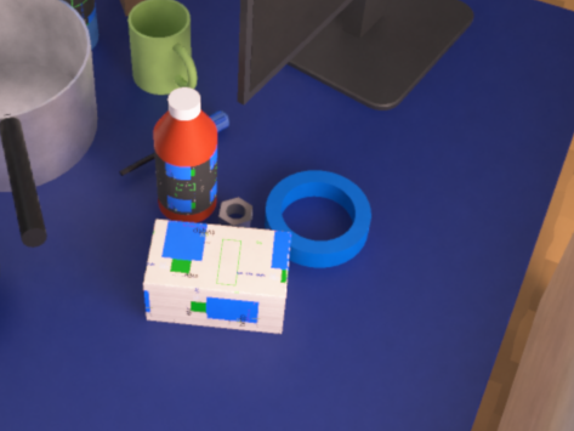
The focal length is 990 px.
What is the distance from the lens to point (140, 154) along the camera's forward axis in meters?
1.078

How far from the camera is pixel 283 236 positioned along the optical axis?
3.090 ft

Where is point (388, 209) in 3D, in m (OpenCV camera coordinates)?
(0.107, -0.006, 1.053)

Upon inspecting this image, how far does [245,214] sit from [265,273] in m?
0.117

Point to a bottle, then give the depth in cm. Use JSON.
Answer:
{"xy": [186, 159], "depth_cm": 94.4}

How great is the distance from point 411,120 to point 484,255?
0.632 feet

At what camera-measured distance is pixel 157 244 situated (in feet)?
3.041

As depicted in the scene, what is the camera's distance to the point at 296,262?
1003 millimetres

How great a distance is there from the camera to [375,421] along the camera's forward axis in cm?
90.4

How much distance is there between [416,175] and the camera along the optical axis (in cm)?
108.3

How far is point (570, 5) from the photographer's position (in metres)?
2.206

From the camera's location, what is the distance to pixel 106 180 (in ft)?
3.456

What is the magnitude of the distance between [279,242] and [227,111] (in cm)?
24.4

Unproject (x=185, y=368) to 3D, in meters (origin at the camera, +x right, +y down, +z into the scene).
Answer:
(-0.095, 0.143, 0.923)
